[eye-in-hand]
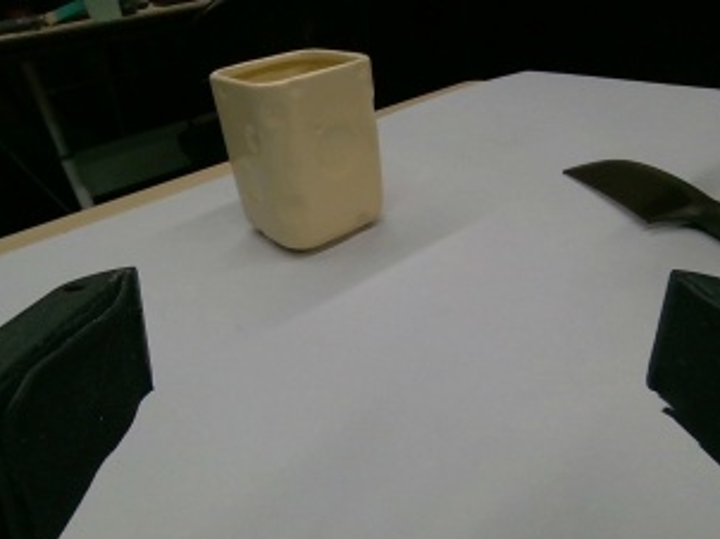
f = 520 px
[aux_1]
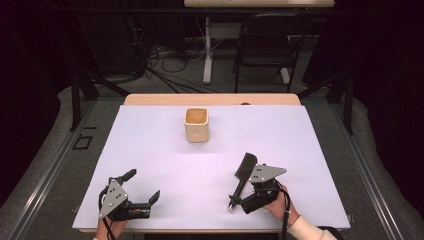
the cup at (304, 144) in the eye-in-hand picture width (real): 99mm.
